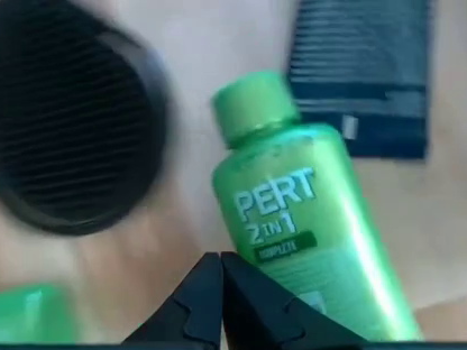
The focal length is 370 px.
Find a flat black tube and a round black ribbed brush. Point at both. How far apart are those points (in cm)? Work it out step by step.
Flat black tube: at (363, 73), depth ≈ 10.4 cm
Round black ribbed brush: at (49, 129), depth ≈ 13.0 cm
Offset across the image ≈ 10.0 cm
Depth offset = 13.0 − 10.4 = 2.6 cm
Distance = √(offset across the image² + depth offset²) = √(10.0² + 2.6²) = 10.3 cm
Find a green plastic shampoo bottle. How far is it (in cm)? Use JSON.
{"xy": [307, 213], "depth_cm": 8.7}
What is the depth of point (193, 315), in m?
0.07
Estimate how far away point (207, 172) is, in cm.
12.1
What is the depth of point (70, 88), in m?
0.13
